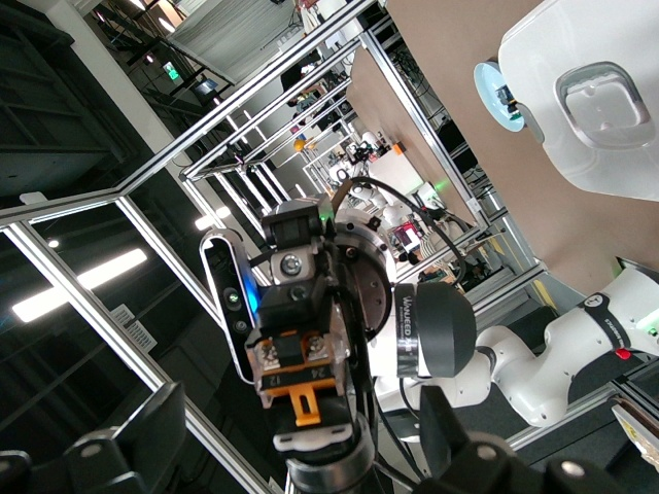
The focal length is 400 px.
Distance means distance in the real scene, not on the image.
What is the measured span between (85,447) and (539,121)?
1.944ft

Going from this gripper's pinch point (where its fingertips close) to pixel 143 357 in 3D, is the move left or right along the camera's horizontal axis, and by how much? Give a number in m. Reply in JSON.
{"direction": "left", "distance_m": 0.499}

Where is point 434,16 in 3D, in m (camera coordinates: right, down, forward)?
(0.268, -0.609, 1.038)

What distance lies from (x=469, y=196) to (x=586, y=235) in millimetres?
1229

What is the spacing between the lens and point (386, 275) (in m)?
0.276

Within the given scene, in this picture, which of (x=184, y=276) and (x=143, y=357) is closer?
(x=143, y=357)

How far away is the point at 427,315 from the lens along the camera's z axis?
40.1 centimetres

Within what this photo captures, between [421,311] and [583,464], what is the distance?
1.015ft

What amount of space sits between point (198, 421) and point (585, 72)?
114.0 cm

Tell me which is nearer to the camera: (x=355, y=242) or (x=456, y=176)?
(x=355, y=242)

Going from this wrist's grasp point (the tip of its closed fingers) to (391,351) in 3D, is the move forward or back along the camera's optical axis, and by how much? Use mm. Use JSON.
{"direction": "forward", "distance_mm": 247}

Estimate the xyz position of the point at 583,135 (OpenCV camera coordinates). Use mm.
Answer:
(292, -132, 459)

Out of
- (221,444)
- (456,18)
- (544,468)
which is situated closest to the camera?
(544,468)

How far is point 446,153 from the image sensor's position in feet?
7.000

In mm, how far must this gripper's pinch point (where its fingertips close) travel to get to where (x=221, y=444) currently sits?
1120

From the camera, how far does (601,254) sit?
39.39 inches

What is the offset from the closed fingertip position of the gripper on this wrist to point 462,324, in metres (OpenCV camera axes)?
(0.140, 0.016, 0.230)

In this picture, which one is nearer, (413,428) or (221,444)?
(413,428)

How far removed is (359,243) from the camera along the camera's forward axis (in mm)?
280

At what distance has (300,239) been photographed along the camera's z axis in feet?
0.587

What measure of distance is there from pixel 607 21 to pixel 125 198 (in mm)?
1510

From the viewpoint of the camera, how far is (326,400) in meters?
0.140

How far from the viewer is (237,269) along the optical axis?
28.7 centimetres

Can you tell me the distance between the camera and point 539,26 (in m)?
0.404

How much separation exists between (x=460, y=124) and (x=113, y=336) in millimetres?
1267

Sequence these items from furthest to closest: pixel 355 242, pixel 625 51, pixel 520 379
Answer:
pixel 520 379 > pixel 625 51 > pixel 355 242

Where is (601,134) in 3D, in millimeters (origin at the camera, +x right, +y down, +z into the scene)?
(293, -124, 428)
